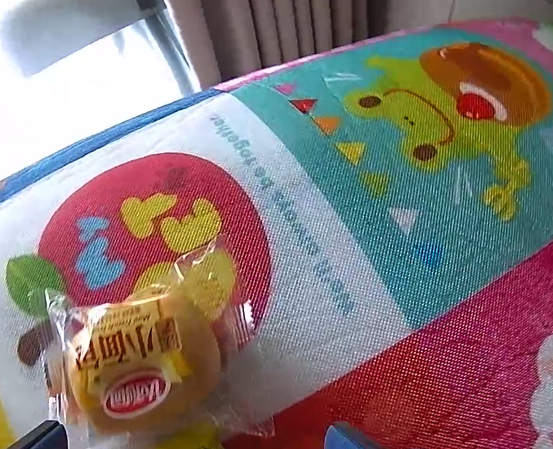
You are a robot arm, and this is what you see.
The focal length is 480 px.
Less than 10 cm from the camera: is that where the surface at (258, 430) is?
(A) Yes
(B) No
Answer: B
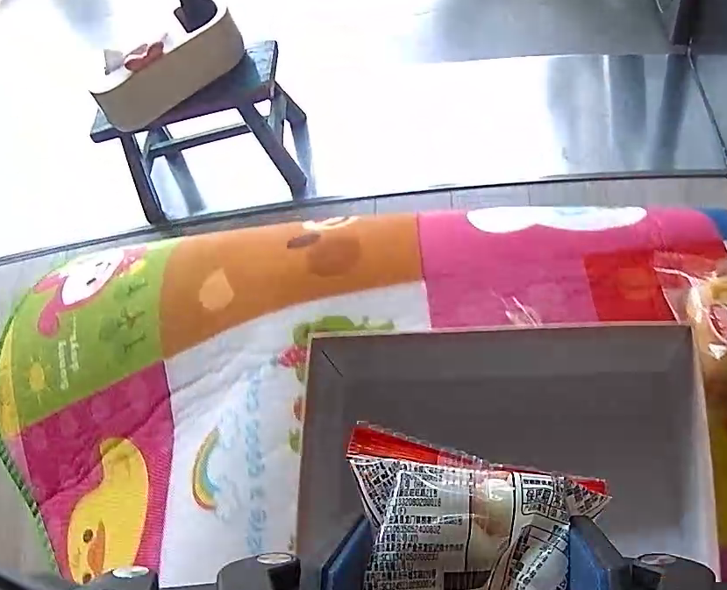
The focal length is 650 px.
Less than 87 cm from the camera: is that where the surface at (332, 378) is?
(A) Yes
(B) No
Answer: A
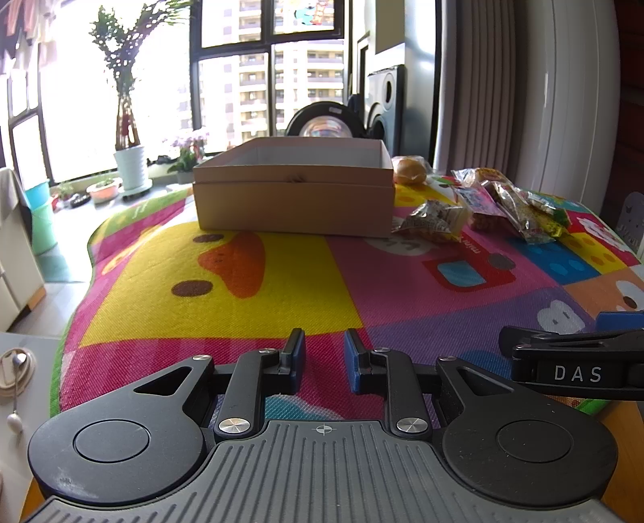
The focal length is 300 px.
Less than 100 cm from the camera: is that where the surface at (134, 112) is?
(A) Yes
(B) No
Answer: B
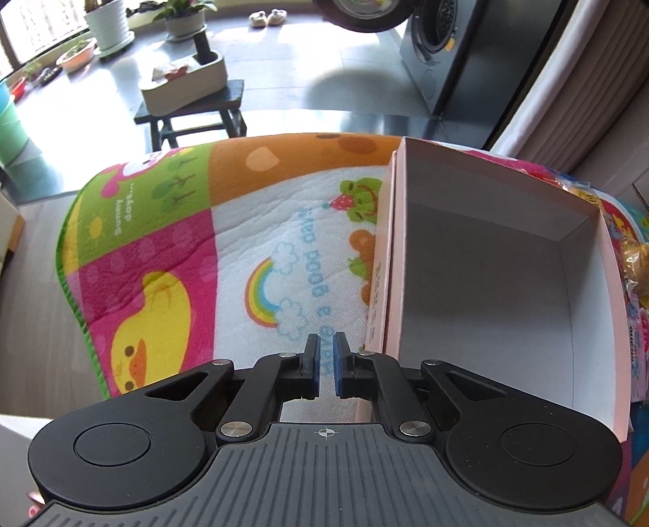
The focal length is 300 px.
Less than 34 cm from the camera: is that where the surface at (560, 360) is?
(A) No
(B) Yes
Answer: B
